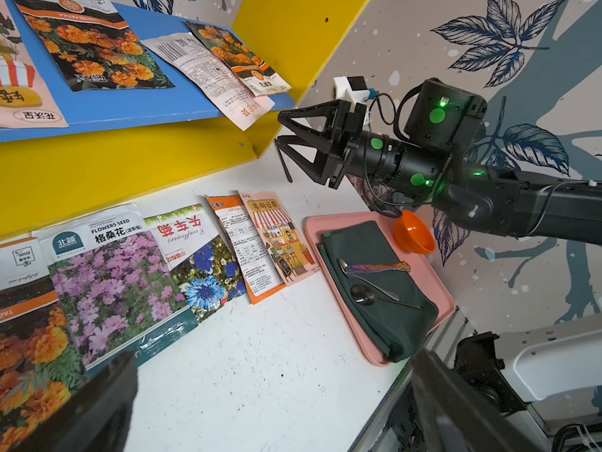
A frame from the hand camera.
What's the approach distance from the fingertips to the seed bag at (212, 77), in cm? 36.6 cm or so.
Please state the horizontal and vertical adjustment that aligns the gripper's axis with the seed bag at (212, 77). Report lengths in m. Go 0.088 m left and 0.049 m up.
